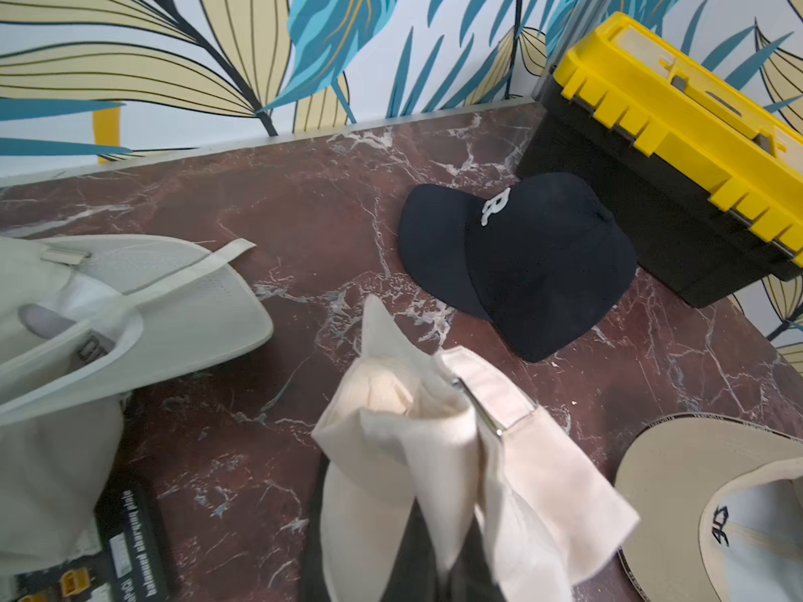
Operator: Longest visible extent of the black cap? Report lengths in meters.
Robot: approximately 0.237 metres
